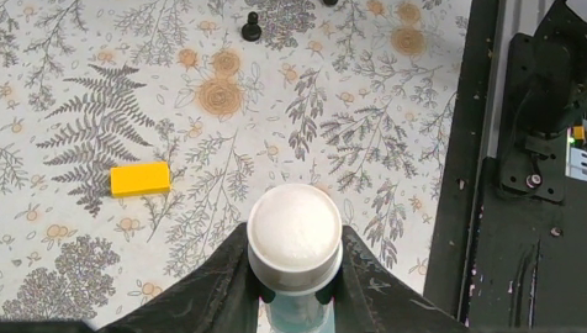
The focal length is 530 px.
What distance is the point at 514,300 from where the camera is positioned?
47.9 centimetres

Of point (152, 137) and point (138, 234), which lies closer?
point (138, 234)

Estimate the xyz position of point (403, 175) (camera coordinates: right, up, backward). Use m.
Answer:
(0.108, -0.009, -0.519)

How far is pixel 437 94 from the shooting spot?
1.851ft

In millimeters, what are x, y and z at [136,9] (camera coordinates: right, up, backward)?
(-165, 165, -560)

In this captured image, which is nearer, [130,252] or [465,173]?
[130,252]

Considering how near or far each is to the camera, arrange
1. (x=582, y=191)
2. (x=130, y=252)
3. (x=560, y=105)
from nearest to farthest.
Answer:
(x=130, y=252) → (x=560, y=105) → (x=582, y=191)

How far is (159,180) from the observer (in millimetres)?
473

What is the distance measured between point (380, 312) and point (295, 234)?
2.1 cm

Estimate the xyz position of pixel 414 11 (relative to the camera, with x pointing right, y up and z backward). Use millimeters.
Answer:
(140, 178, -608)

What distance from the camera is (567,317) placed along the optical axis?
0.476m

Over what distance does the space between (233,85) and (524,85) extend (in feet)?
0.984

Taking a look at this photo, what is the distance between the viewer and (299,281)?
0.325 feet

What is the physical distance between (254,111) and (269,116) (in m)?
0.015

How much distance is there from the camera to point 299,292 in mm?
103

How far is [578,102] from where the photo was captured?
493 millimetres

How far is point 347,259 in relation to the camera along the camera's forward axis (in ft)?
0.370

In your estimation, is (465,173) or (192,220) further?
(465,173)

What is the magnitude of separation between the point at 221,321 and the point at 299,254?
20 mm

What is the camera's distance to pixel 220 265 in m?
0.109

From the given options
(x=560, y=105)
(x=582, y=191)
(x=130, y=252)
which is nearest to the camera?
(x=130, y=252)

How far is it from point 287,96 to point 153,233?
189mm

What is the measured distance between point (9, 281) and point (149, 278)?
11.2 centimetres
